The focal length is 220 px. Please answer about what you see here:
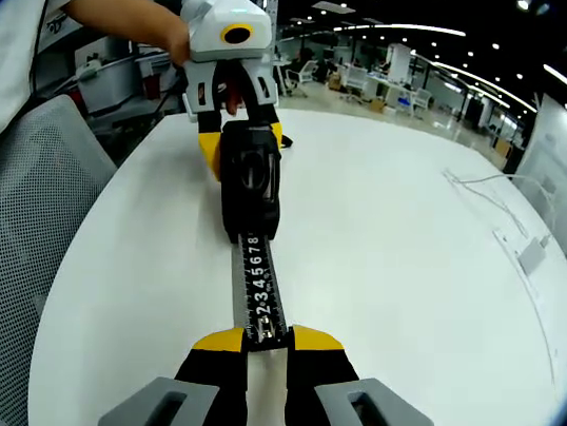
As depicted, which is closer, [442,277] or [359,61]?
[442,277]

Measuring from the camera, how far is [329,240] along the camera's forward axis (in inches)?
8.04

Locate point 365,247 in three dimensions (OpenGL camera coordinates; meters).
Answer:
(0.077, -0.032, -0.200)

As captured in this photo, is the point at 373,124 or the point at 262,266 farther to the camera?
the point at 373,124

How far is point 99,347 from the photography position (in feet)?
0.318

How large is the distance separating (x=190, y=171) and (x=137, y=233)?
4.77 inches

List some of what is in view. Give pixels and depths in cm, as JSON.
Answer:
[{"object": "case", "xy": [250, 181], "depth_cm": 16.4}]

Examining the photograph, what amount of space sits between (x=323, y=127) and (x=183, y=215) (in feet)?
1.161

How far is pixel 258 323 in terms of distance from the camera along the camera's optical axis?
0.116m

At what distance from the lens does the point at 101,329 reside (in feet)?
0.355

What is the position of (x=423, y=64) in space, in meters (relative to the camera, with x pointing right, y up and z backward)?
(3.335, 3.440, -3.595)

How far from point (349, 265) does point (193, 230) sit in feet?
0.478

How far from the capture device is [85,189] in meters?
0.224

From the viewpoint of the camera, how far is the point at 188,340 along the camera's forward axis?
0.122m

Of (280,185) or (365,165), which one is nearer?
(280,185)

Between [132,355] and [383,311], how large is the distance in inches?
7.29

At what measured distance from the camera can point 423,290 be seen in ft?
0.530

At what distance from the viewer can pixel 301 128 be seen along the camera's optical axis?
1.411 feet
